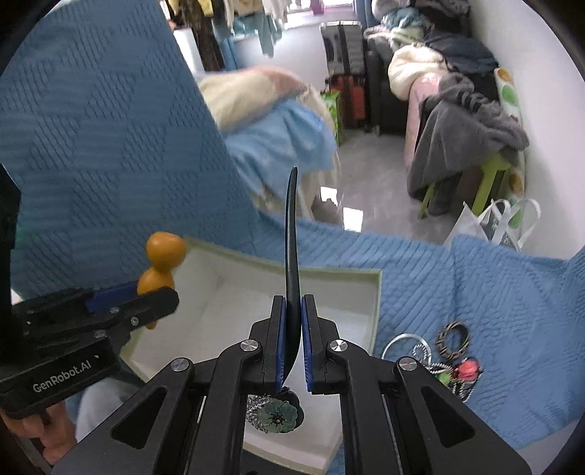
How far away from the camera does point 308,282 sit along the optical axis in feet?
0.740

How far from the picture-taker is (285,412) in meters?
0.092

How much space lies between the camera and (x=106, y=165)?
0.555 ft

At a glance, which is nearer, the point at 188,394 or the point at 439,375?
the point at 188,394

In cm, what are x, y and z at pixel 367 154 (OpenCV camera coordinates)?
(47.6, -54.6, 124.9)

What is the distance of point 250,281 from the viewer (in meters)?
0.295

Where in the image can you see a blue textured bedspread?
(475, 292)

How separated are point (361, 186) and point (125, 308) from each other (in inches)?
44.27

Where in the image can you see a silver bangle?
(398,342)

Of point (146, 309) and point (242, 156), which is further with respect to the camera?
point (242, 156)

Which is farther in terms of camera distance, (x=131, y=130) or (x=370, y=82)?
(x=370, y=82)

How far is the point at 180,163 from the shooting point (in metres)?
0.255

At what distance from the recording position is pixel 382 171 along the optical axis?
1117 mm

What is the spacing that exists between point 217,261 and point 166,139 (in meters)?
0.172

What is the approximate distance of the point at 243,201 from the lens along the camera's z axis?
1.230ft

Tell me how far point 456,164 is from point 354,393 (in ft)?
2.416

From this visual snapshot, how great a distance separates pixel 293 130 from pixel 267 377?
0.570 meters

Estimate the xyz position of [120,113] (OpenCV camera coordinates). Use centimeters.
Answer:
(-19.0, -14.6, 16.4)

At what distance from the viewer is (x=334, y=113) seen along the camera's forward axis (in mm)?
1172
